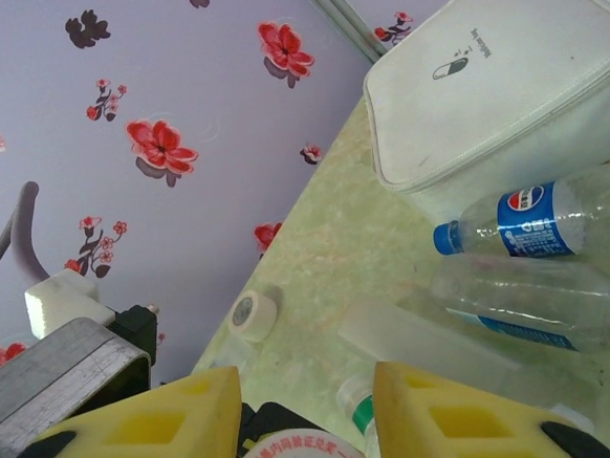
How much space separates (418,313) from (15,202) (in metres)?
0.560

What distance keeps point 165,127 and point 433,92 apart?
42.3 centimetres

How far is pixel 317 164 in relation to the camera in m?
0.784

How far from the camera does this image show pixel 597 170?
30.0 centimetres

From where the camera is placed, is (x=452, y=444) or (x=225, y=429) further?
(x=225, y=429)

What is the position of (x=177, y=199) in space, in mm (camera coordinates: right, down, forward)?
(-211, -49, 673)

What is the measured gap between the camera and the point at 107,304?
25.63 inches

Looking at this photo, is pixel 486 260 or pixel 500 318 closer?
pixel 500 318

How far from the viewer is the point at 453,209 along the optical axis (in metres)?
0.381

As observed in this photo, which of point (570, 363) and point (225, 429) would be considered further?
point (570, 363)

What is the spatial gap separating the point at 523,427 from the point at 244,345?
0.559 m

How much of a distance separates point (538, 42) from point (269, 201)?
49.8cm

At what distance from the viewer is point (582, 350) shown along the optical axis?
0.264 metres

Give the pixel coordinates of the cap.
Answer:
[302, 457]

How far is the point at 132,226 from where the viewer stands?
0.647 m

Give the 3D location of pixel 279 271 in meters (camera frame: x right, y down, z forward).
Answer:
(-0.039, 0.065, 0.624)

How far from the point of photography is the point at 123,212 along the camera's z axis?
0.637 m

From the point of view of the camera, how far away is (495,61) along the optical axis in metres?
0.365
